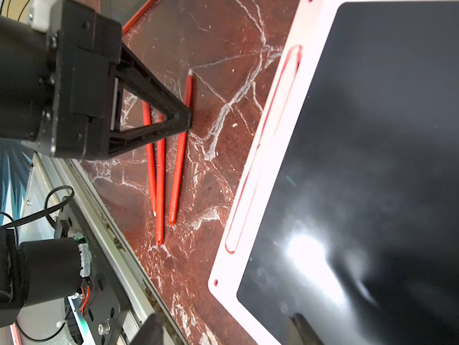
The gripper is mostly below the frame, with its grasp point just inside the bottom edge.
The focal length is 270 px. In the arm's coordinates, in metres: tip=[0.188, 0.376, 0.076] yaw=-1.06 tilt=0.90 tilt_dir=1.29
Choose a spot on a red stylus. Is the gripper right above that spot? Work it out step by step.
Red stylus: pixel (188, 85)
Spot straight below the gripper: (301, 290)
Error right in the picture ≈ -0.091 m
Error up in the picture ≈ 0.132 m
Picture right, in the arm's axes = (cos(yaw), sin(yaw)) = (cos(-1.06), sin(-1.06)) = (0.489, -0.872)
Picture up, in the arm's axes = (-sin(yaw), cos(yaw)) = (0.872, 0.489)
Move = error right × picture right + error up × picture up = -0.091 × (0.489, -0.872) + 0.132 × (0.872, 0.489) = (0.071, 0.144) m
Target = tip + move = (0.188, 0.376) + (0.071, 0.144) = (0.259, 0.520) m
Length of the move = √(0.071² + 0.144²) = 0.161 m
Lined up (within 0.02 m)? 0.161 ≥ 0.02, so no
